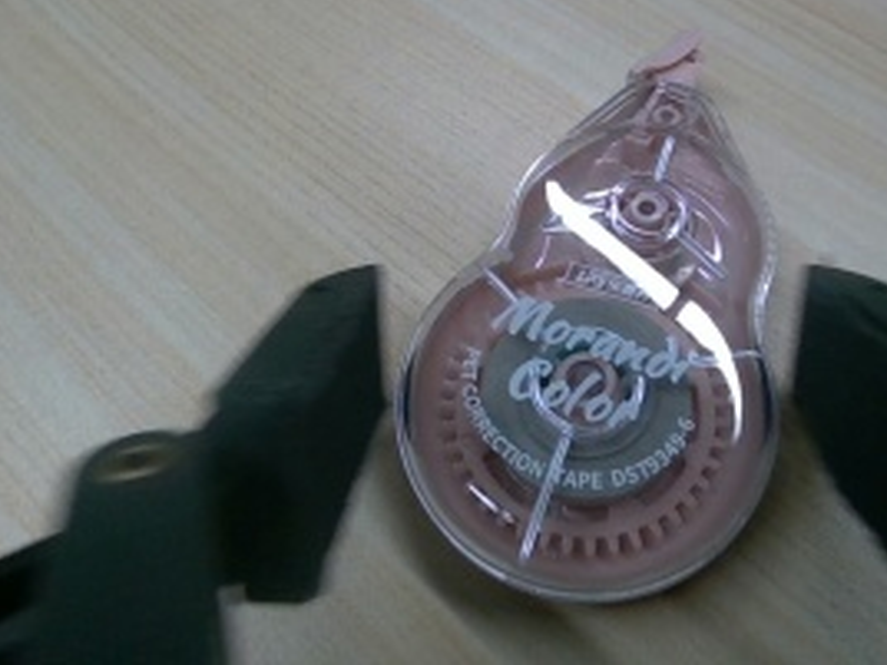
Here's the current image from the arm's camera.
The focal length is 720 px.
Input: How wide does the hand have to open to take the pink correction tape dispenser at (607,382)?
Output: It measures about 43 millimeters.
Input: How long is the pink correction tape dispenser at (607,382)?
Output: Maybe 63 millimeters.
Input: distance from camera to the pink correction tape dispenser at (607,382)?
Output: It's roughly 85 millimeters from the lens.
